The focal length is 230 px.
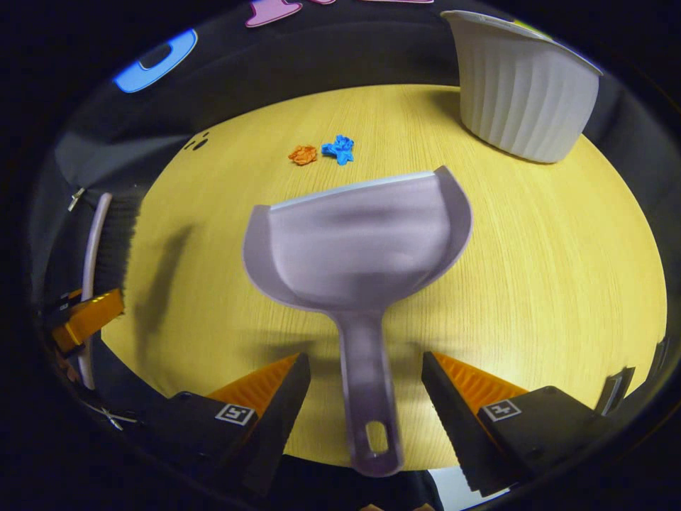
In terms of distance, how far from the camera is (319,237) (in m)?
0.224

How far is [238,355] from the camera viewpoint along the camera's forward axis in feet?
0.646

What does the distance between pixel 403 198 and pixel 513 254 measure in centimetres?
12.7

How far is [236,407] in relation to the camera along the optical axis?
2.71 inches

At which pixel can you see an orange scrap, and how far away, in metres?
(303, 154), 0.279 metres

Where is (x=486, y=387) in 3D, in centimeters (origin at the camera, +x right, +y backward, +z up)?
(7.2, -7.9, -7.7)

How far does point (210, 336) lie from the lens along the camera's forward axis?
0.702 feet

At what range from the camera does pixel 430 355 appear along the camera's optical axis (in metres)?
0.129

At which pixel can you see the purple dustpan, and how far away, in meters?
(362,241), 0.210 meters

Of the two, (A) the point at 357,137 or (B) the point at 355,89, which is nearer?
(A) the point at 357,137

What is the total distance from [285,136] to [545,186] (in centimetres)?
41.9

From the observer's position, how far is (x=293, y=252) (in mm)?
225

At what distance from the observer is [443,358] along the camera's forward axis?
0.400 ft

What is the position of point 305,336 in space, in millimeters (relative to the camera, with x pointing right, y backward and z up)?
(-33, -190, -82)

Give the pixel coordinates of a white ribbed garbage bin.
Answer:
(521, 85)

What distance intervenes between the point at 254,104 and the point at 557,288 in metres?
0.772

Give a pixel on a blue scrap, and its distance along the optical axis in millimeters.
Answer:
[338,149], 264 millimeters

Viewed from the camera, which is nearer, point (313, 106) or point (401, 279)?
point (401, 279)

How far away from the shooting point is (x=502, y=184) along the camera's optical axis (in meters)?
0.205

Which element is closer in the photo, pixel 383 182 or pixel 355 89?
pixel 383 182

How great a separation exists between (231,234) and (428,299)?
24.4 cm

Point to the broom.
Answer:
(98, 245)
